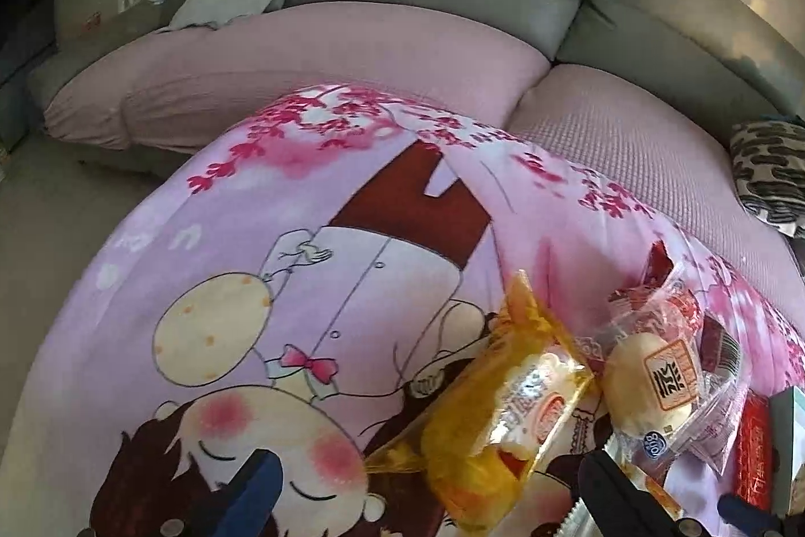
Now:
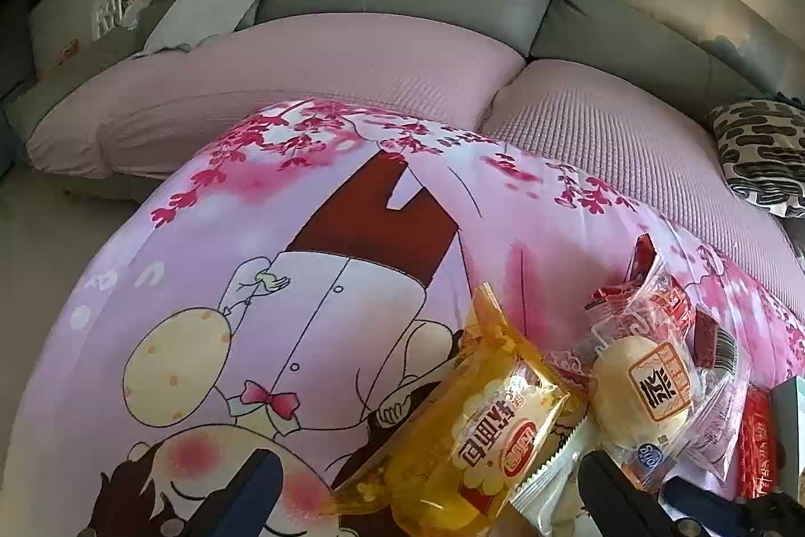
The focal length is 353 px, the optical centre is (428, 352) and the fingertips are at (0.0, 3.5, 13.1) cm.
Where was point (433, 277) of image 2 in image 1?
[468, 262]
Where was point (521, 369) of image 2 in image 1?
[555, 348]
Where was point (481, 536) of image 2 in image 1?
[505, 506]
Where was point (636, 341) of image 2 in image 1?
[650, 336]
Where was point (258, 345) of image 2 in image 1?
[299, 312]
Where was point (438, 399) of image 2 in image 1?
[471, 373]
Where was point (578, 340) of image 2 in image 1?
[600, 329]
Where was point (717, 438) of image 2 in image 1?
[717, 432]
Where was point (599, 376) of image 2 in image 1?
[616, 363]
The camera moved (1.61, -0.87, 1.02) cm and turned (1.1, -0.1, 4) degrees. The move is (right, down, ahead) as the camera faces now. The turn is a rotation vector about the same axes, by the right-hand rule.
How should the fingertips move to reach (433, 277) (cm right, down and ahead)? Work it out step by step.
Same point in image 1: (468, 262)
Lens distortion: small
With the camera's turn undone = (468, 262) rotated by (-1.1, 0.1, -4) degrees = (462, 267)
Disparity in x = 462 - 433 = 29 px
Pixels from centre = 462 - 428 = 34 px
Depth = (focal length * move right - pixels from centre * move ahead) / disparity = (353 * 1.61 - 34 * 1.02) / 29 = (568.33 - 34.68) / 29 = 533.65 / 29 = 18.4 cm
Right of the camera = (x - centre x) * depth / focal length = (433 - 428) * 18.4 / 353 = 0.3 cm
Down from the camera = (y - centre y) * depth / focal length = (277 - 352) * 18.4 / 353 = -3.9 cm
From the fingertips = (right, down, depth) - fingertips = (0.3, -3.9, 18.4) - (0.0, 3.5, 13.1) = (0.3, -7.4, 5.3) cm
Between the fingers? no
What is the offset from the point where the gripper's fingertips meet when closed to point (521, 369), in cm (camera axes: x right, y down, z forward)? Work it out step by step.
Same point in image 1: (555, 348)
Lens distortion: too large to triangulate
Depth: about 12.1 cm
Right of the camera = (x - centre x) * depth / focal length = (521 - 428) * 12.1 / 353 = 3.2 cm
Down from the camera = (y - centre y) * depth / focal length = (369 - 352) * 12.1 / 353 = 0.6 cm
From the fingertips = (right, down, depth) - fingertips = (3.2, 0.6, 12.1) - (0.0, 3.5, 13.1) = (3.2, -2.9, -1.0) cm
Between the fingers? no
